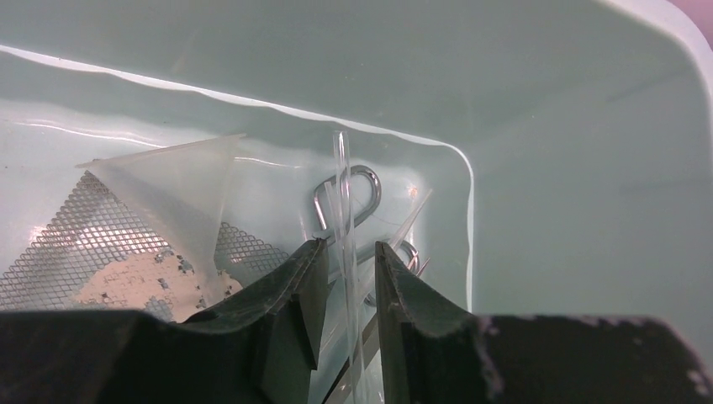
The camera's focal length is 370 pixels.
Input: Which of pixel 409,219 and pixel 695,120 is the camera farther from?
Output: Pixel 409,219.
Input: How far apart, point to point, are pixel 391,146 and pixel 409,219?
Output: 5.4 centimetres.
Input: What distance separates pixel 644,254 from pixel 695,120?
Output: 4.5 centimetres.
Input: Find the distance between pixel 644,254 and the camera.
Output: 12.2 centimetres.
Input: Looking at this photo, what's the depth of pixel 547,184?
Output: 15.9 centimetres.
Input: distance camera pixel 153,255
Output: 17.1 centimetres.
